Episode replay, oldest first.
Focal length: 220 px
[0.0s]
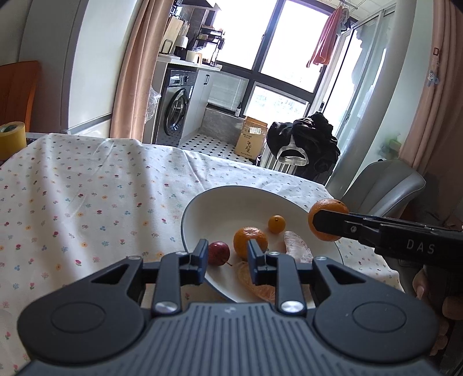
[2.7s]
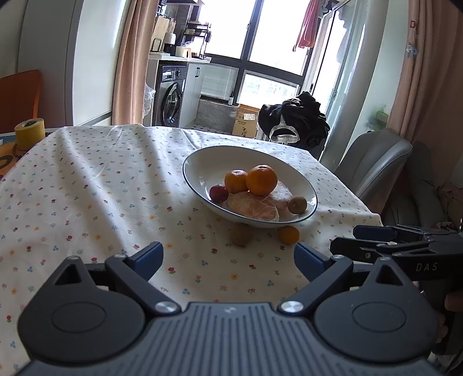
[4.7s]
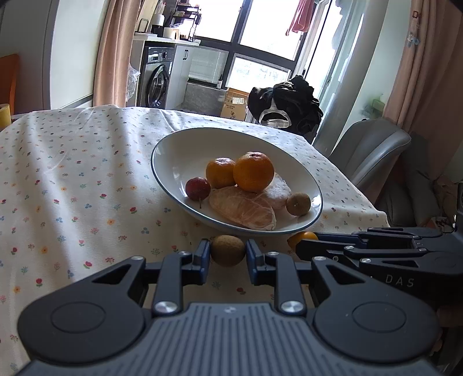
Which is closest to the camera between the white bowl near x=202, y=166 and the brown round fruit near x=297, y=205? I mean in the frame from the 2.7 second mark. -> The nearer one is the brown round fruit.
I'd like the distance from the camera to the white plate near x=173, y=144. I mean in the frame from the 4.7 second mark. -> 260 millimeters.
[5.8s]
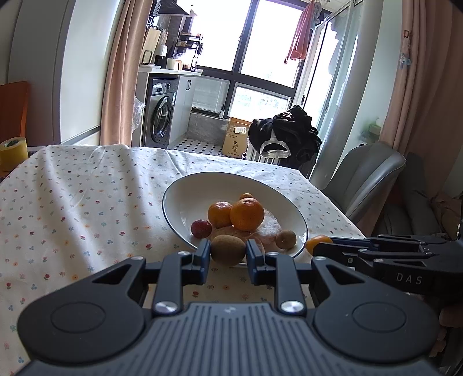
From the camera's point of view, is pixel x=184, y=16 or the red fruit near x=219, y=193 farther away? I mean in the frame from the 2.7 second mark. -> Pixel x=184, y=16 is more distant.
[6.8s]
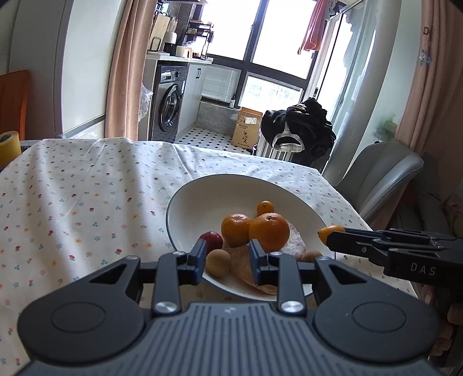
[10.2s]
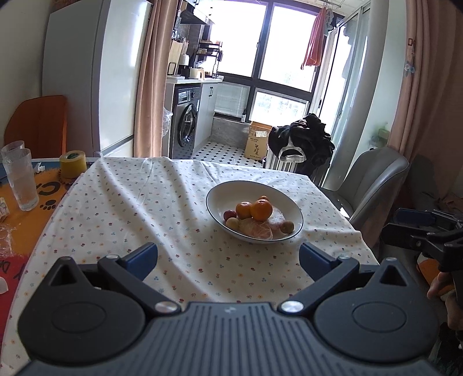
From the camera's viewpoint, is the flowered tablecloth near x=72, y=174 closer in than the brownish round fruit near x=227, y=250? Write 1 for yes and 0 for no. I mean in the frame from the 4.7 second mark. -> 0
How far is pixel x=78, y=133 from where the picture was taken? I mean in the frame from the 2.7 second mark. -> Close to 399 millimeters.
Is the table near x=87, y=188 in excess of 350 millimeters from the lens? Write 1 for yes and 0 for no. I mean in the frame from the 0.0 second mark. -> 0
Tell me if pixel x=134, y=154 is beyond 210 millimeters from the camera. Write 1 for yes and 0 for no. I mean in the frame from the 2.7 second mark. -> 1
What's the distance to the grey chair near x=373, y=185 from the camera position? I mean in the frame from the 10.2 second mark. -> It's about 977 millimeters away.
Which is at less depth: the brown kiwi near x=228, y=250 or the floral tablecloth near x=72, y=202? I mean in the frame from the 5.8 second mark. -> The brown kiwi is the nearer one.
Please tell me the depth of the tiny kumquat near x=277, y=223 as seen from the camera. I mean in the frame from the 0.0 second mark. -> Maybe 291 millimeters.
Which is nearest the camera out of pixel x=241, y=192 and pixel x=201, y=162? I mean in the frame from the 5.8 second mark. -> Pixel x=241, y=192, it seems.
